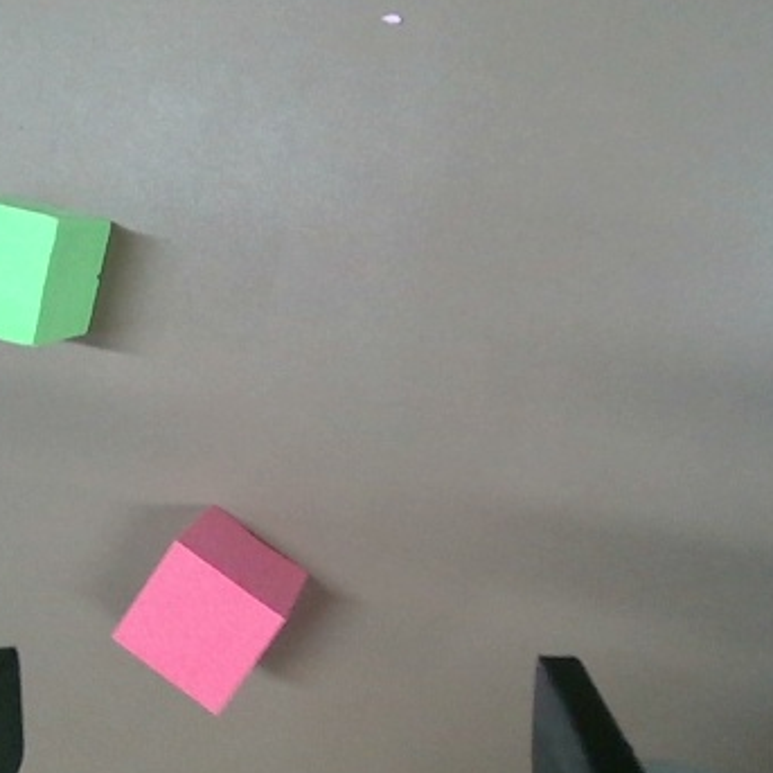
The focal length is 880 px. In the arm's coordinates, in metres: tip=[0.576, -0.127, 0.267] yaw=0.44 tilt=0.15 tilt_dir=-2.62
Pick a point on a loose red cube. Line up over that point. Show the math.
Loose red cube: pixel (208, 609)
Spot straight below the gripper: (395, 442)
Offset right in the image ≈ -0.080 m
Offset up in the image ≈ -0.067 m
Image right, in the arm's axes = (cos(yaw), sin(yaw)) = (cos(0.44), sin(0.44)) = (0.905, 0.426)
Image up, in the arm's axes = (-sin(yaw), cos(yaw)) = (-0.426, 0.905)
Move = offset right × image right + offset up × image up = -0.080 × (0.905, 0.426) + (-0.067) × (-0.426, 0.905) = (-0.044, -0.095) m
New position = tip + move = (0.576, -0.127) + (-0.044, -0.095) = (0.532, -0.222) m
Length of the move = √((-0.044)² + (-0.095)²) = 0.105 m
Lined up before moving (within 0.02 m)? 0.105 ≥ 0.02, so no
